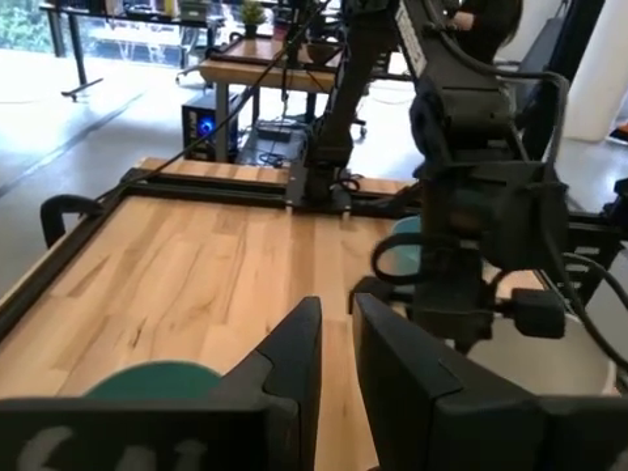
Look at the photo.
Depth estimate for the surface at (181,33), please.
4038 mm.

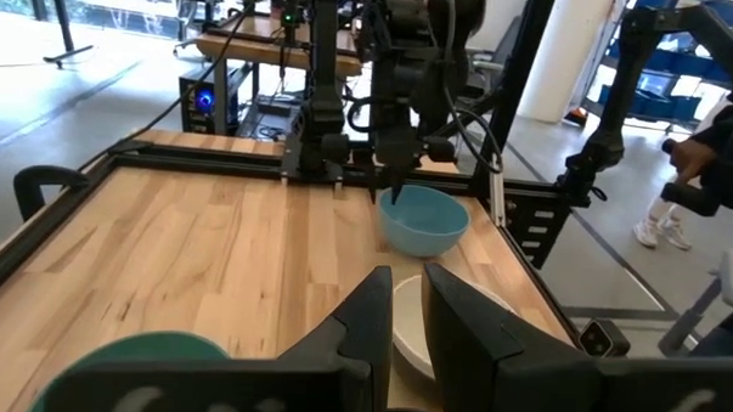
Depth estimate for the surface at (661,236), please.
2751 mm.

